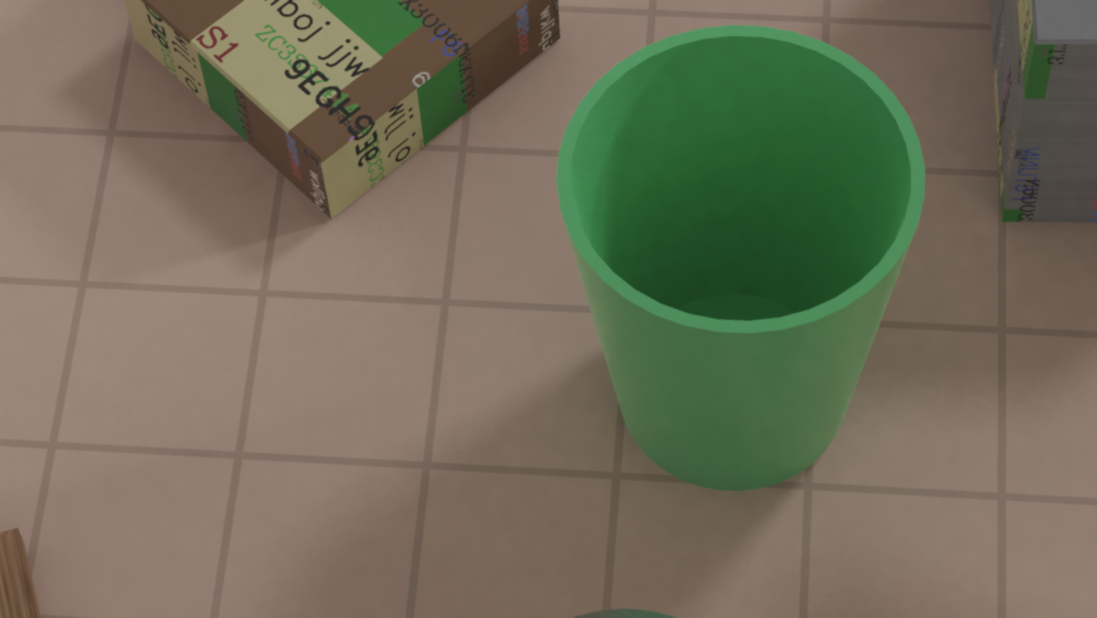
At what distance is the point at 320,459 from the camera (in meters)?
0.705

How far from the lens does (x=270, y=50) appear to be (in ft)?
2.410

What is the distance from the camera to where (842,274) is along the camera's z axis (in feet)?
2.257

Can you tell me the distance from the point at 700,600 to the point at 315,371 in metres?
0.112

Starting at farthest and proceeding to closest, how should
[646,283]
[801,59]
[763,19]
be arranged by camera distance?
[763,19], [646,283], [801,59]

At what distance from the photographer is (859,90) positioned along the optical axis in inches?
25.34

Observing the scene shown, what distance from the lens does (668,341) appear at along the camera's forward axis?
24.49 inches

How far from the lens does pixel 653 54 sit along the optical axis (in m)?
0.646

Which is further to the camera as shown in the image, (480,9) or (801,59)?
(480,9)

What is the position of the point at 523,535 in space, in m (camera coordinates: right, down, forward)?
(-0.006, 0.054, 0.693)

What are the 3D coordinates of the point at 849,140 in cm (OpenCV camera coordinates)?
(6.8, -3.8, 65.7)

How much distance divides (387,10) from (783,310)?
0.416 feet

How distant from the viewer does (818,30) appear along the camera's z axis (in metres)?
0.765

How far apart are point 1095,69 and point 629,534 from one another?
154 millimetres

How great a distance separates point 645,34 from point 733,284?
3.34 inches

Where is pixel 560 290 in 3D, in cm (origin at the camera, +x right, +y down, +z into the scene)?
(0.3, -0.5, 72.7)

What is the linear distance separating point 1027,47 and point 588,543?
15.5 cm

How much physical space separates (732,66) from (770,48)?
0.011 metres

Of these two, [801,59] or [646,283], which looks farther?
[646,283]

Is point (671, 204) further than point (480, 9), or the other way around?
point (480, 9)

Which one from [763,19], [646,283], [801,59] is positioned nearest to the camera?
[801,59]

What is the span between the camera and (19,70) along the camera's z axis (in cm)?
76.8

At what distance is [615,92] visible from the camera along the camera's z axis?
0.645 m
